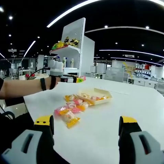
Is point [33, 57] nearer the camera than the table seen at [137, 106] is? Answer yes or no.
no

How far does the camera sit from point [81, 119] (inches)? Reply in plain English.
Looking through the camera, point [81, 119] is about 9.1 in away.

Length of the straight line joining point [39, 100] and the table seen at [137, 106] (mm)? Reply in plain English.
Straight-line distance, point [39, 100] to the table seen at [137, 106]: 544 mm.

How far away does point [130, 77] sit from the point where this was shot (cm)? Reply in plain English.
Measured from the camera, point [130, 77] is 210.0 cm away.

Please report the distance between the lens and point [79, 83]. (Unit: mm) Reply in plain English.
Point [79, 83] sits 810 mm from the camera.

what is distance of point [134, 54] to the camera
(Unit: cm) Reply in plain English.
From the lens, point [134, 54] is about 437.8 cm away.

